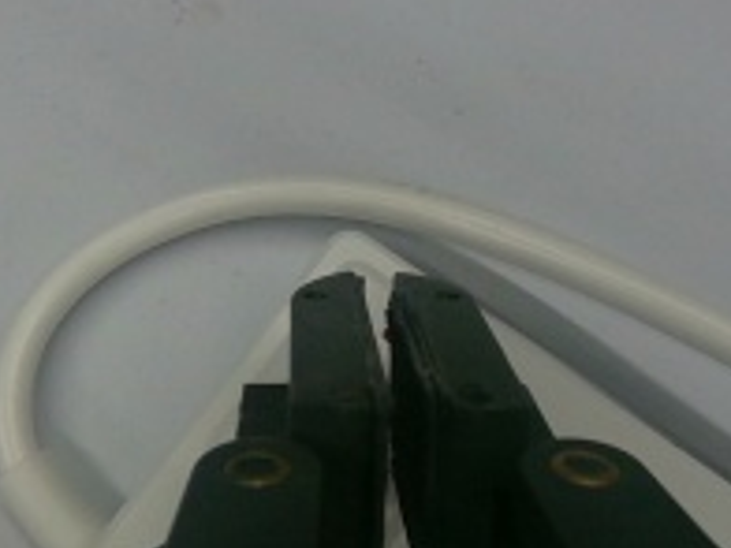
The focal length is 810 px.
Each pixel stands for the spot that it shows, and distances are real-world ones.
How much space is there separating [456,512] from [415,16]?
0.374 ft

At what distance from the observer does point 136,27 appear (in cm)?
16.0

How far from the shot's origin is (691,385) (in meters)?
0.146

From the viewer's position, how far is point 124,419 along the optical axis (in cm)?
13.7

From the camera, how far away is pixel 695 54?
16.4cm

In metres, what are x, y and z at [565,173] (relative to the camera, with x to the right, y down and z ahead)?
(0.037, -0.019, 0.156)

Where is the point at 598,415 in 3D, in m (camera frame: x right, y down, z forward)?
(0.038, 0.023, 0.136)

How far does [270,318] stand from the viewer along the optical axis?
14.3 centimetres

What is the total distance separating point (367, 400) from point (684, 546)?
3.0cm

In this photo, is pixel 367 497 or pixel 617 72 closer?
pixel 367 497

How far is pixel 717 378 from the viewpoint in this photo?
5.76 inches

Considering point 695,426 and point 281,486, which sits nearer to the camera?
point 281,486

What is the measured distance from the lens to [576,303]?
14.9cm

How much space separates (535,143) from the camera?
0.157m

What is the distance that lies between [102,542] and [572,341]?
3.39 inches

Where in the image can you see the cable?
(132,244)

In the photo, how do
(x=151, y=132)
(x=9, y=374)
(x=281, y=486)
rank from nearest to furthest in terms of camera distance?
(x=281, y=486), (x=9, y=374), (x=151, y=132)
